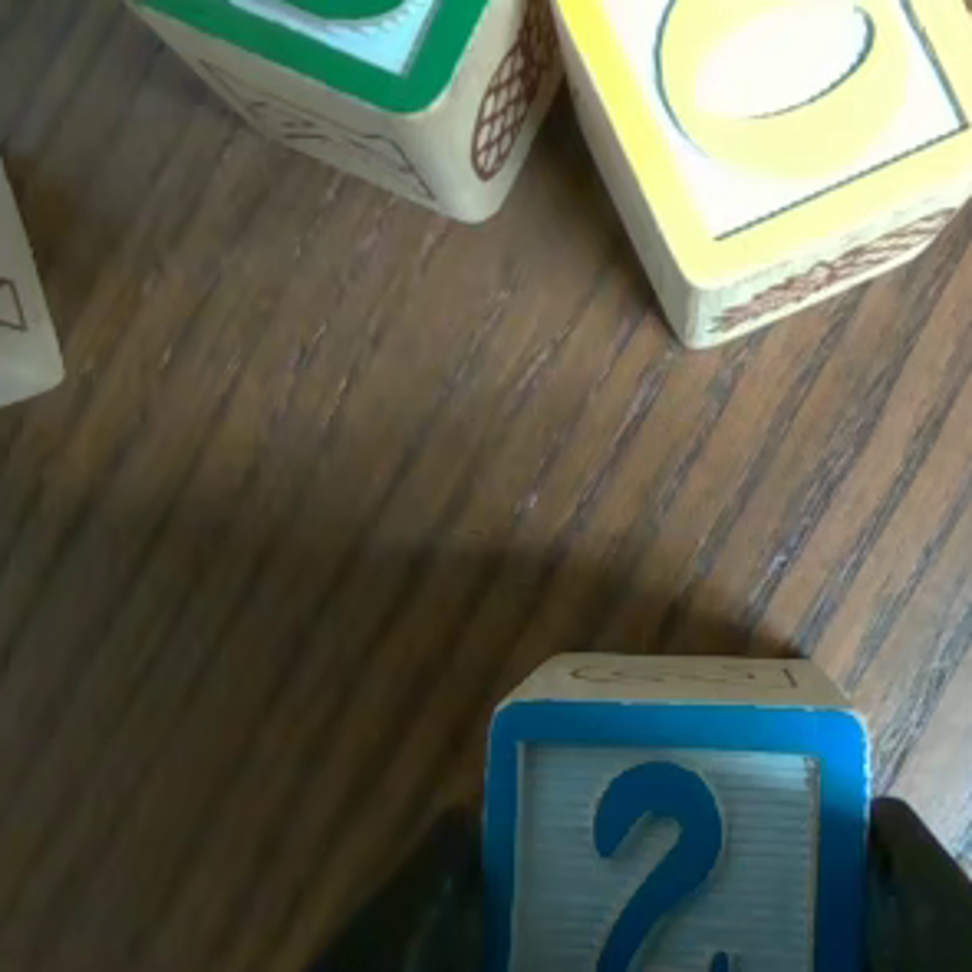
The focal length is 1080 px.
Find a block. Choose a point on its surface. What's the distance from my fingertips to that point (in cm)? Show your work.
Where the fingertips would meet: at (640, 869), depth ≈ 9.5 cm
Block: at (677, 838), depth ≈ 8.1 cm
Ahead = object depth - fingertip depth = 8.1 - 9.5 = -1.4 cm
Right of the fingertips ≈ 0.3 cm
Down from the fingertips ≈ -0.7 cm
Straight-line distance = √(ahead² + right² + down²) = √((-1.4)² + 0.3² + (-0.7)²) = 1.6 cm
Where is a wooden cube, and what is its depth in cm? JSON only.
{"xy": [347, 8], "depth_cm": 8.5}
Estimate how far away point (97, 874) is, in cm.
11.2
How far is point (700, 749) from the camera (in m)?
0.081
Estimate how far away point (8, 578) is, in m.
0.113
